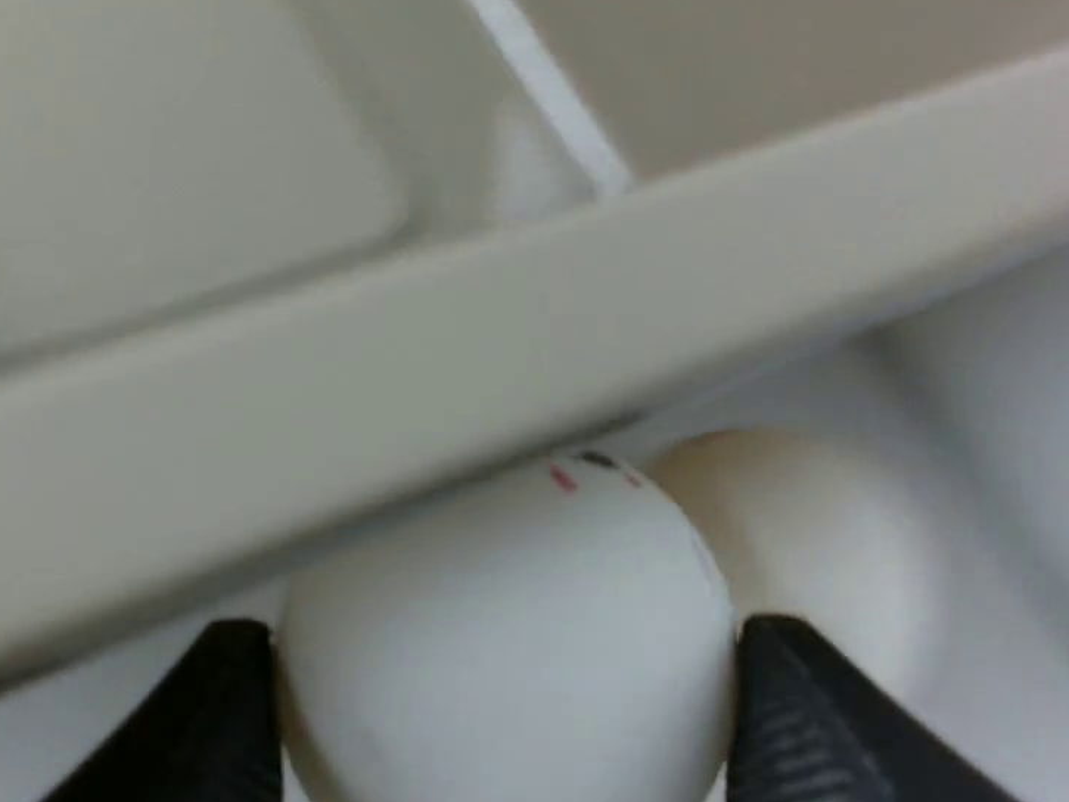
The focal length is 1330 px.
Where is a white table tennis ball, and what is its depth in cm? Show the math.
Pixel: (507, 642)
Endpoints: (283, 675), (731, 661)
Span in pixels = sqrt((731 - 283)^2 + (675 - 661)^2) = 448 px
True span: about 3.6 cm
Distance from the camera = focal length * true span / span in pixels = 1330 * 3.6 / 448 = 10.7 cm
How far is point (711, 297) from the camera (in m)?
0.079
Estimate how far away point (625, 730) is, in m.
0.102
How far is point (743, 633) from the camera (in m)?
0.112
